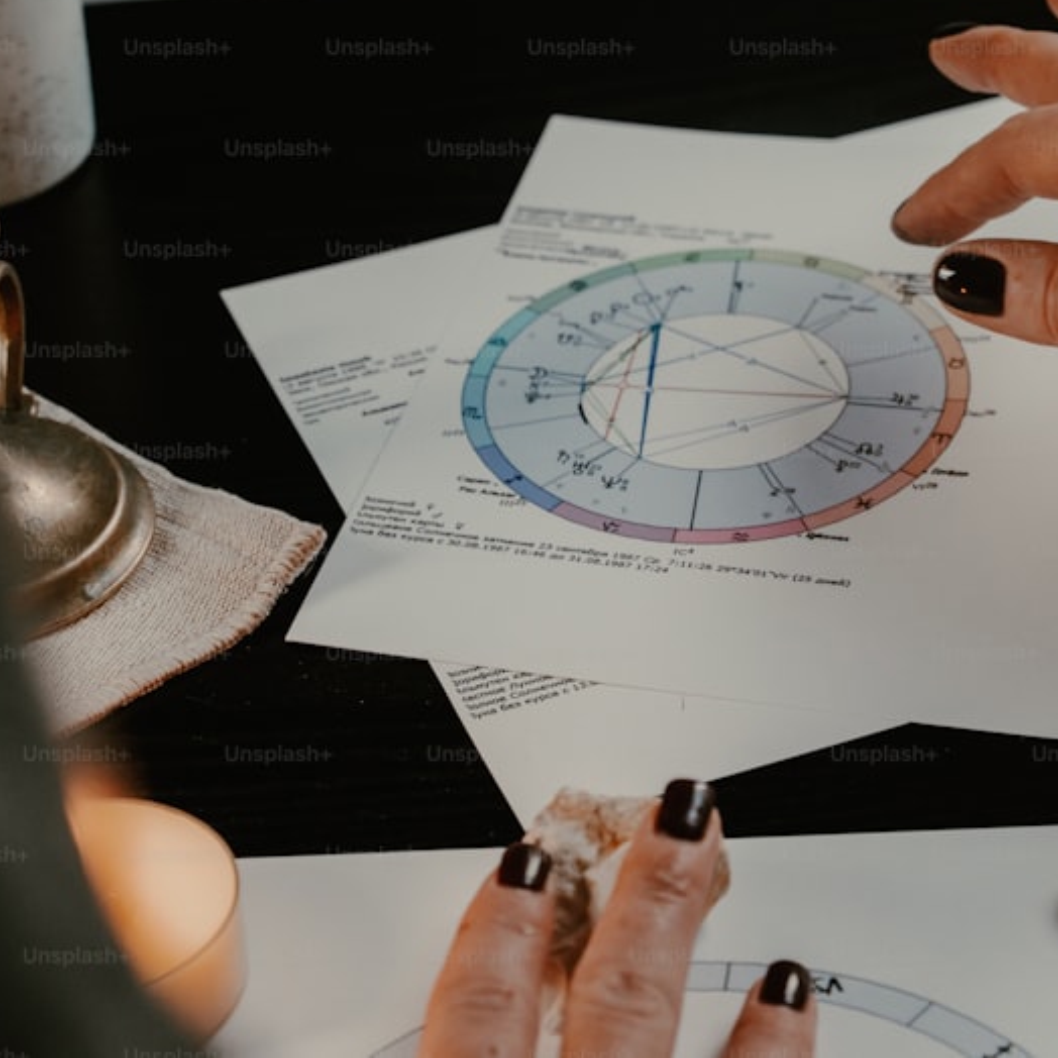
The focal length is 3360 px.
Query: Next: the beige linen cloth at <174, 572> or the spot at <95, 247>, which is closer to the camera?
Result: beige linen cloth at <174, 572>
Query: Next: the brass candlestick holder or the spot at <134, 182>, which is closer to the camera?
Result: brass candlestick holder
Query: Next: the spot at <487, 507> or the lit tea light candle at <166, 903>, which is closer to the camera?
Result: lit tea light candle at <166, 903>
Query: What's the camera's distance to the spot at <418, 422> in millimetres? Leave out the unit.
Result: 924
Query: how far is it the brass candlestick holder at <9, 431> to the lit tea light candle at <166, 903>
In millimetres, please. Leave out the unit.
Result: 149
